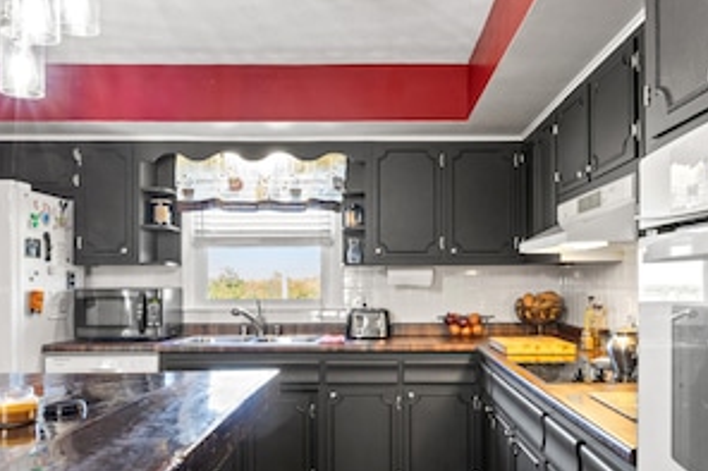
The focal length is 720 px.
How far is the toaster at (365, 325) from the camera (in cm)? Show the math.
Endpoints: (346, 323), (391, 323)
True size ≈ 28.6 cm
Apparent size = 391 - 346 = 45 px
Distance from the camera = focal length × true size / apparent size = 720 × 28.6 / 45 = 457.6 cm
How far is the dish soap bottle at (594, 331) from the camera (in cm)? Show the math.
Endpoints: (596, 298), (590, 359)
True size ≈ 32.3 cm
Apparent size = √((596 - 590)² + (359 - 298)²) = 61 px
Distance from the camera = focal length × true size / apparent size = 720 × 32.3 / 61 = 381.2 cm
